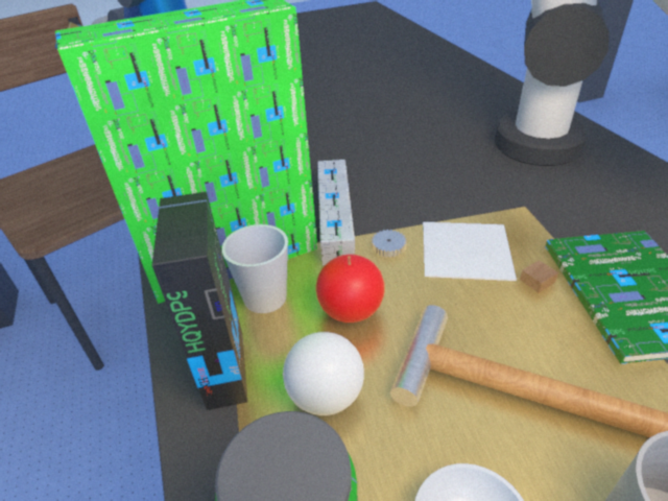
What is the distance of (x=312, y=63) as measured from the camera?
3.840 feet

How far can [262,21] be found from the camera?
453 mm

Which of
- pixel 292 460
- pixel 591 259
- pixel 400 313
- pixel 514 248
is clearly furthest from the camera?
pixel 514 248

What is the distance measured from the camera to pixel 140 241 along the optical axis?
527 millimetres

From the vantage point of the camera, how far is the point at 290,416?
1.075ft

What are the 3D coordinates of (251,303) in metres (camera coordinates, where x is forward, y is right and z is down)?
(0.555, -0.092, 0.059)

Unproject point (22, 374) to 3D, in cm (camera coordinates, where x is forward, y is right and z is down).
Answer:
(145.9, -91.2, 36.2)

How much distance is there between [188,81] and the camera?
1.494ft

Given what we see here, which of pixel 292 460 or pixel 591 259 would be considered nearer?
pixel 292 460

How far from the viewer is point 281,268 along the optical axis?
0.531 meters

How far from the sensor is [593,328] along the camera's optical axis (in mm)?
527

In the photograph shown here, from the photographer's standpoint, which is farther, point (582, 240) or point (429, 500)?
point (582, 240)

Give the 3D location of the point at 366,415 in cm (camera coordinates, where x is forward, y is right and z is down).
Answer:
(46.1, 3.0, 15.3)

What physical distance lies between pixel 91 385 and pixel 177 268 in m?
1.261

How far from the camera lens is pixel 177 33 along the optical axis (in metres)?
0.429

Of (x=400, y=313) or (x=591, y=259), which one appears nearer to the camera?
(x=400, y=313)

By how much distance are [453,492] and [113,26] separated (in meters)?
0.485

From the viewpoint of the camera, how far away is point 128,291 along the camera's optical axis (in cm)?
170.6

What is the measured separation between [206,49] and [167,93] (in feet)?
0.173

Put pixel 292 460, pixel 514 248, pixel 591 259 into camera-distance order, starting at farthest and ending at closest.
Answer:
pixel 514 248
pixel 591 259
pixel 292 460

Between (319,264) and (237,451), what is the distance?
33.4 cm

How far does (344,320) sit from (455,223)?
0.237 m

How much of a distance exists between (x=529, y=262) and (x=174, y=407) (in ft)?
1.428
